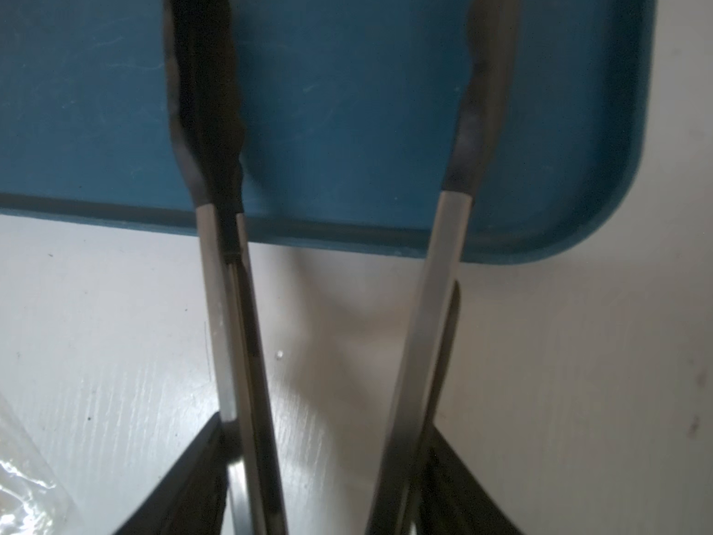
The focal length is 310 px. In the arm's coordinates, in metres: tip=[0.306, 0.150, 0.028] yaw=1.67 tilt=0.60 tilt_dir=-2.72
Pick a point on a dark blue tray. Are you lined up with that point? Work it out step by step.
Dark blue tray: at (46, 55)
Going straight down, the gripper lands at: (325, 405)
Offset right in the image ≈ -0.131 m
Offset up in the image ≈ 0.139 m
Image right, in the arm's axes = (cos(yaw), sin(yaw)) = (cos(1.67), sin(1.67)) = (-0.099, 0.995)
Image up, in the arm's axes = (-sin(yaw), cos(yaw)) = (-0.995, -0.099)
Move = offset right × image right + offset up × image up = -0.131 × (-0.099, 0.995) + 0.139 × (-0.995, -0.099) = (-0.125, -0.144) m
Goal = tip + move = (0.306, 0.150) + (-0.125, -0.144) = (0.181, 0.006) m
Length of the move = √((-0.125)² + (-0.144)²) = 0.191 m
Lined up (within 0.02 m)? 0.191 ≥ 0.02, so no
